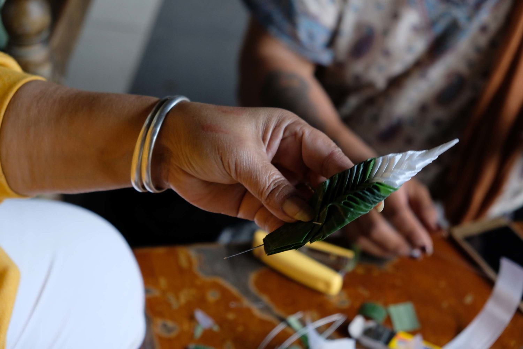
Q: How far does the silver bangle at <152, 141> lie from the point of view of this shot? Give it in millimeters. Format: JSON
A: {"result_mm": 488}
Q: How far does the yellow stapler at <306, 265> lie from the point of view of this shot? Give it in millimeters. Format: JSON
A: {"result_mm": 659}
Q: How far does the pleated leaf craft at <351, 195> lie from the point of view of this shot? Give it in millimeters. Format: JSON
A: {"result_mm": 421}
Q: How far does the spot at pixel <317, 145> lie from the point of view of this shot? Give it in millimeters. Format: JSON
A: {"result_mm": 491}
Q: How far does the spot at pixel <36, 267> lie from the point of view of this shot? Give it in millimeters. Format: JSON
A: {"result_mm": 492}
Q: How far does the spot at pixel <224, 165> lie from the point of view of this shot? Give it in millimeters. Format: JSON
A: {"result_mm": 471}
